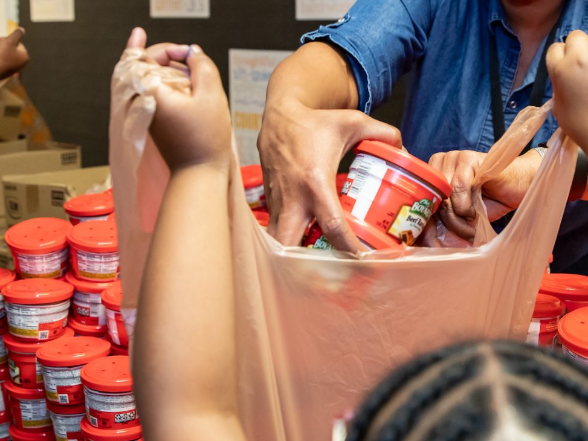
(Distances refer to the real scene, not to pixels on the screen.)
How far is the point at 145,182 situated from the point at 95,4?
3.25 m

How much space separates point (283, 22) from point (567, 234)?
1822mm

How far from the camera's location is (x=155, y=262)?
65 centimetres

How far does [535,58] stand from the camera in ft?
4.07

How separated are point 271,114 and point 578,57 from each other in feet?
1.42

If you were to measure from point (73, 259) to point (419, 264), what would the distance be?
0.84 meters

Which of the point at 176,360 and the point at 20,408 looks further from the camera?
the point at 20,408

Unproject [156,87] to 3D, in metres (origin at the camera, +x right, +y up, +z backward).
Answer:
(-0.11, 0.10, -0.64)

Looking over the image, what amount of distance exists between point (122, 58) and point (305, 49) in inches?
19.6

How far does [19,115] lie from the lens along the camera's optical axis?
2.87m

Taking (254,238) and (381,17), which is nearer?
(254,238)

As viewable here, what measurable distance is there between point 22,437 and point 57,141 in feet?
9.84

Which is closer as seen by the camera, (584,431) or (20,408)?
(584,431)

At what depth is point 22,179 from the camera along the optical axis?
226 centimetres

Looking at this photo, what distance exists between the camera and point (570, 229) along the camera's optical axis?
1272 millimetres

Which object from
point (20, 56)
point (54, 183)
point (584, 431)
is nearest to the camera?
point (584, 431)

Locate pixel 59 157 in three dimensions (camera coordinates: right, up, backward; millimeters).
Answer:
(-746, 202, -2688)

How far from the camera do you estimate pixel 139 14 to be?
3.52 metres

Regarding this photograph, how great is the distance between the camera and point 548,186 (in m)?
0.79

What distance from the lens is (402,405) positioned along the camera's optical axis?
0.44m

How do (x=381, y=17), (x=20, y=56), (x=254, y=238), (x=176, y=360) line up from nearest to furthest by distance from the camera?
1. (x=176, y=360)
2. (x=254, y=238)
3. (x=381, y=17)
4. (x=20, y=56)

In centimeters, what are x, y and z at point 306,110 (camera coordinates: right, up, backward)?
(2, 13, -94)

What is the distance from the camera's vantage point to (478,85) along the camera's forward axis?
130 cm
